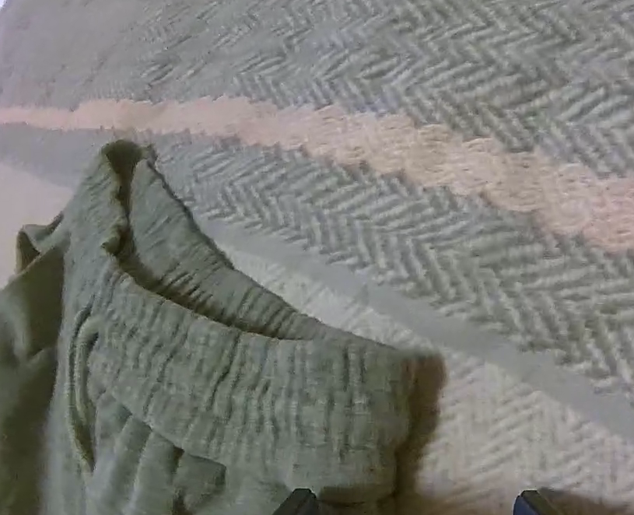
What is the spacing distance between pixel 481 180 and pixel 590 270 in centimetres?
5.5

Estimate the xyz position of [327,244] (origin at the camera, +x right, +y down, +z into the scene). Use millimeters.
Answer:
(4, -5, 234)

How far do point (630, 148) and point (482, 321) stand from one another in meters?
0.077

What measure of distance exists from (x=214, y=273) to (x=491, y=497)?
161 mm

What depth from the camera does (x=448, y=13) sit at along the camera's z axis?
238 mm

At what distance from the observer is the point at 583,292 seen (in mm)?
163

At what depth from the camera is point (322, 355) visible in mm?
171

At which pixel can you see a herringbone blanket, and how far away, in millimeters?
[572, 58], 191 millimeters

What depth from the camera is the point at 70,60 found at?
55.9 cm

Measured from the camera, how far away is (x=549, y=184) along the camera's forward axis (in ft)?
0.602

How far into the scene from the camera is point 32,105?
0.611 metres

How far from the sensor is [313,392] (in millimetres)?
169

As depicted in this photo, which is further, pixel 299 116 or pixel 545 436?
pixel 299 116

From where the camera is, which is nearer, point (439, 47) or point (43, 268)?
point (439, 47)

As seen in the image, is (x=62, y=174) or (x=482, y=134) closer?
(x=482, y=134)

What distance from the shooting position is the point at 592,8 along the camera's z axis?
7.49 inches

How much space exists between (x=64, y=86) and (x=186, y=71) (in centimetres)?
24.9

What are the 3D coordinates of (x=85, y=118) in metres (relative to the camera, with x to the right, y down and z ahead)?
(-0.208, -0.129, 0.476)
